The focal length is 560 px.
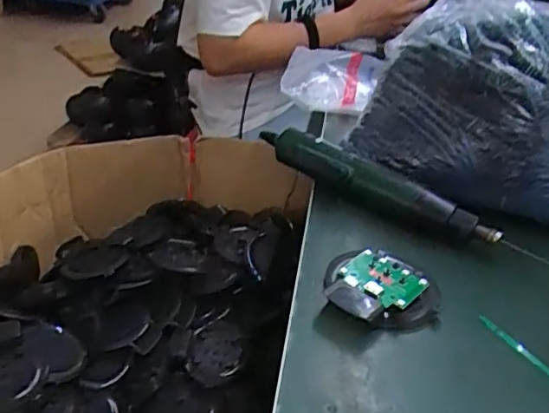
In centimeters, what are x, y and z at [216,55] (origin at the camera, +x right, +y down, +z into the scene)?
(-11.1, -28.6, 107.3)

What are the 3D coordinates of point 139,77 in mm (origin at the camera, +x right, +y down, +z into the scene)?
(-452, -432, 1895)

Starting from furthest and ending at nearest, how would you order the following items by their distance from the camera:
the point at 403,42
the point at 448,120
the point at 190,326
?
the point at 190,326 → the point at 403,42 → the point at 448,120

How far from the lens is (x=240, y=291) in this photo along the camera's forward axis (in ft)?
2.673

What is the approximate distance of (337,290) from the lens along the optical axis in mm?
421

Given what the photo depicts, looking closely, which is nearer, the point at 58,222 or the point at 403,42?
the point at 403,42

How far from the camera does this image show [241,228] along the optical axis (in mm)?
877

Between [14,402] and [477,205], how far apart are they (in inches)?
20.45

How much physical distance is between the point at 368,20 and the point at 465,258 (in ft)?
2.512

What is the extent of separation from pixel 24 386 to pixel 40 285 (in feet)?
0.643

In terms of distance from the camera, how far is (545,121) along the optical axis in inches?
19.16

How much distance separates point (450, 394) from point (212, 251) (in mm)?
511

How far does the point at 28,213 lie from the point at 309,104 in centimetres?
43.6

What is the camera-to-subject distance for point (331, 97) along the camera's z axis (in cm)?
81.8

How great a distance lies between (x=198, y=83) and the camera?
3.843ft

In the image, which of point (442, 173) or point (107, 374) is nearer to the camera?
point (442, 173)

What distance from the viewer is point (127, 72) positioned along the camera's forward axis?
1879 millimetres

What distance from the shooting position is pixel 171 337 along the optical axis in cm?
76.2

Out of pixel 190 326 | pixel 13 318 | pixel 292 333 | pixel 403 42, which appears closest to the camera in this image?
pixel 292 333

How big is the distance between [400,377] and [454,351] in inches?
2.06

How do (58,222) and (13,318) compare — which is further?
(58,222)

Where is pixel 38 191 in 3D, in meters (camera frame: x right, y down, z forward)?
(-0.343, -0.022, 0.820)

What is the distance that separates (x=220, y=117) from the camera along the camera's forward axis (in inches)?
46.14
